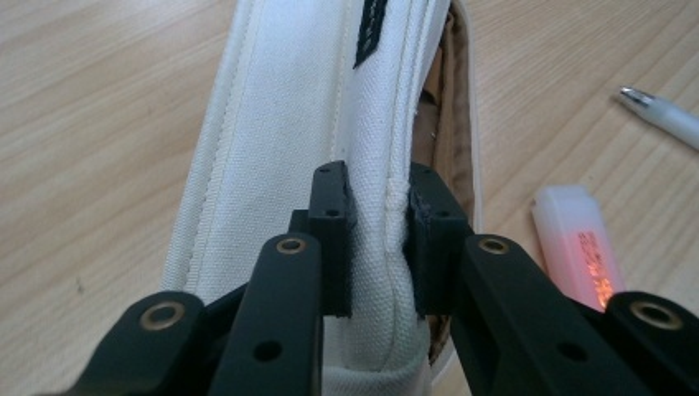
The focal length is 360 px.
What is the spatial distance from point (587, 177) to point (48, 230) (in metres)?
0.23

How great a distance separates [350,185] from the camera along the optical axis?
0.10m

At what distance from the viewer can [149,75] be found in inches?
6.67

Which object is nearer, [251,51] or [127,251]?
[127,251]

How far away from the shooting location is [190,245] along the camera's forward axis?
0.438ft

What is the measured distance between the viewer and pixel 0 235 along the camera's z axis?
5.46 inches

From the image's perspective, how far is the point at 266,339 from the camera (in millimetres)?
53

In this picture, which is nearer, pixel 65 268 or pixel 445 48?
pixel 65 268

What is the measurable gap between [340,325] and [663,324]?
0.07 m

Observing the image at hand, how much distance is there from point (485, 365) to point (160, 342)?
5.6cm

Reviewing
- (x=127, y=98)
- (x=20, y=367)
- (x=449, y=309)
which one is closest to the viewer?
(x=449, y=309)

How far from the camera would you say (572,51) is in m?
0.20

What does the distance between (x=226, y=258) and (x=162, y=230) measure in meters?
0.03

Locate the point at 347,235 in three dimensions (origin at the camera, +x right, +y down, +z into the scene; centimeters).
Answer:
(-0.1, 0.9, 8.3)

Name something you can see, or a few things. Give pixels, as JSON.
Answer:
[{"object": "white pouch", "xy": [305, 124]}]

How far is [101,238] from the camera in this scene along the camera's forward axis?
141mm

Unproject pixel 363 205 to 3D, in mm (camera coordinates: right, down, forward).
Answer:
(4, 2, 97)

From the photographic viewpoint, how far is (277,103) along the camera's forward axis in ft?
0.54
